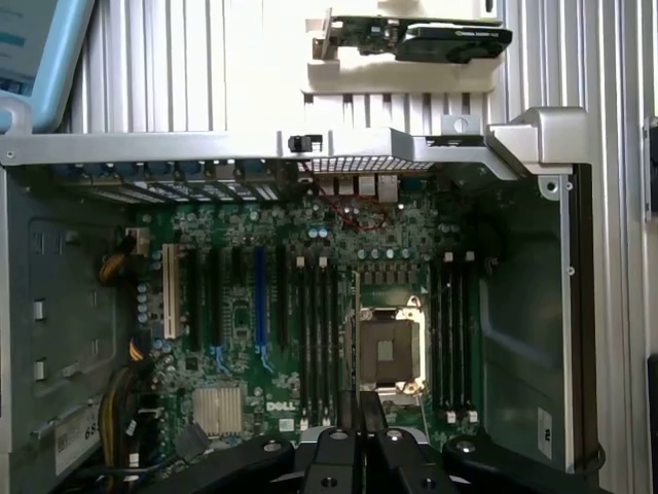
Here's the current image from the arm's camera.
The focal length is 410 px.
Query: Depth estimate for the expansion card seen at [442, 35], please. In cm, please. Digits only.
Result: 32.8
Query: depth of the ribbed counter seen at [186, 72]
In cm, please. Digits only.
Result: 39.9
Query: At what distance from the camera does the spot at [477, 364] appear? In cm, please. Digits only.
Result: 38.5
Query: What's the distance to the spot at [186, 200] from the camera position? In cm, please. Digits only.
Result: 37.2
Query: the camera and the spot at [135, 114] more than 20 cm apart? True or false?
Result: True
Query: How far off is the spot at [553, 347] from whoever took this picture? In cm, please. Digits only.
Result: 25.5
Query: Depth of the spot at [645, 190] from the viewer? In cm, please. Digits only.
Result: 41.0
